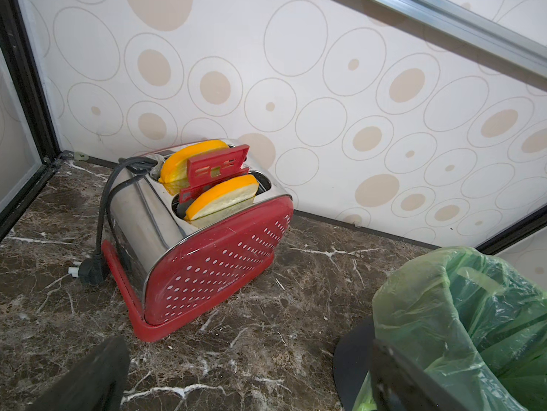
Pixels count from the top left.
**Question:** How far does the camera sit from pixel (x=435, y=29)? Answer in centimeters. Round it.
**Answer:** 43 centimeters.

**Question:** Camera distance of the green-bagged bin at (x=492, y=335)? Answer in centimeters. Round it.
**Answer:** 37 centimeters.

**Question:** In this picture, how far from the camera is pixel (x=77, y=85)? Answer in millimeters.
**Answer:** 432 millimeters.

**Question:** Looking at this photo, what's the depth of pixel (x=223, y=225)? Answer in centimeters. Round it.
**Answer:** 29 centimeters.

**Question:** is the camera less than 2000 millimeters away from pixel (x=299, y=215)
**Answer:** Yes.

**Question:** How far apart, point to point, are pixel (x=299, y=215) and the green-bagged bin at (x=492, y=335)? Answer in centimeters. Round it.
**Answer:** 39 centimeters.

